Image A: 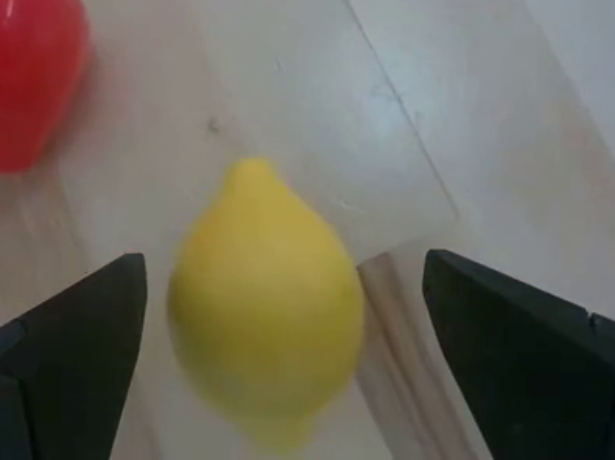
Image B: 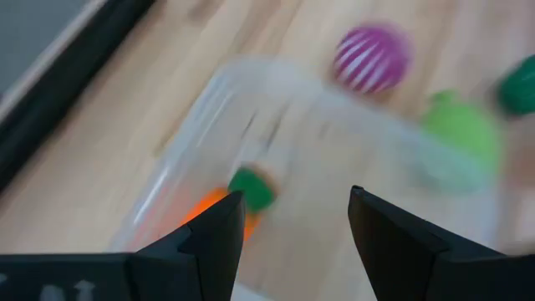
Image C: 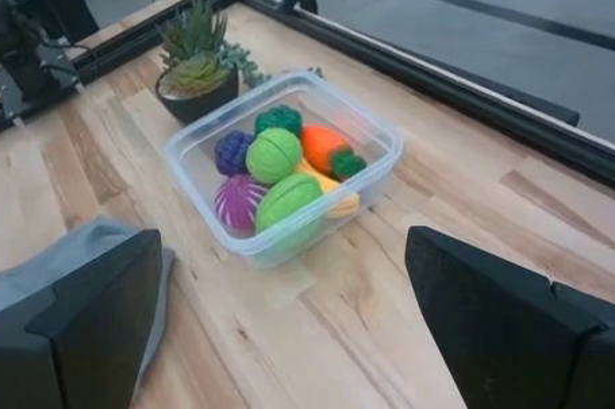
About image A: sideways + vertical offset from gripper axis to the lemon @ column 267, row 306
5 mm left and 2 mm down to line up with the lemon @ column 267, row 306.
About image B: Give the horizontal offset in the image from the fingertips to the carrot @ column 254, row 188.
Looks like 20 mm left.
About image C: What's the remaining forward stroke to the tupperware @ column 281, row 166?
About 251 mm along the axis.
